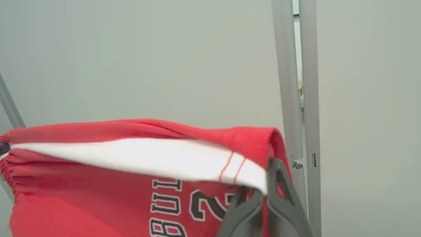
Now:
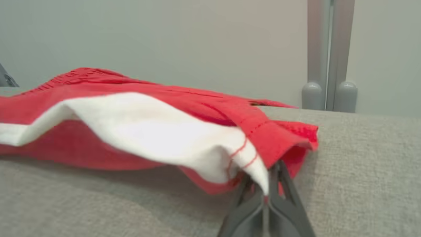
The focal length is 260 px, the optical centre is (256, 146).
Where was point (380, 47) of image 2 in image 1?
[334, 216]
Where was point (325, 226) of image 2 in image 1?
out of view
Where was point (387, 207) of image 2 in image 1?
out of view
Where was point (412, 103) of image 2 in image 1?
out of view
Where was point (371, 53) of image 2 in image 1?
[329, 219]
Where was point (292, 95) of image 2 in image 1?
out of view
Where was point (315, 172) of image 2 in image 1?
out of view
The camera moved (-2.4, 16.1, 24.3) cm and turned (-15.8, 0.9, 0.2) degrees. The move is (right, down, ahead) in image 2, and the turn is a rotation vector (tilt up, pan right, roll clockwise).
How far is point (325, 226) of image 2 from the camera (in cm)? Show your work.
Match in image 1: out of view, so can't triangulate
Estimated depth ≈ 12.9 cm
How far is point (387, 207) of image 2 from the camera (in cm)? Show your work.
Match in image 1: out of view, so can't triangulate
Estimated depth ≈ 13.6 cm
